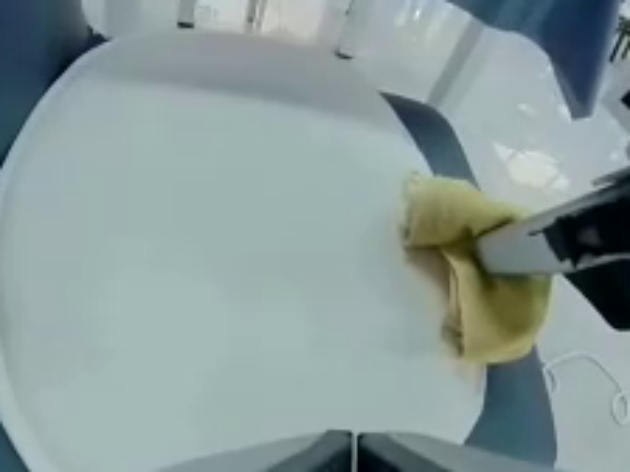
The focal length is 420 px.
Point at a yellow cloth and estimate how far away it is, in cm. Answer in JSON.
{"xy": [493, 313], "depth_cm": 25.1}
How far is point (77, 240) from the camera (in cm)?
20.9
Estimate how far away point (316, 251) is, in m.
0.260
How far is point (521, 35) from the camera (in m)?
0.551
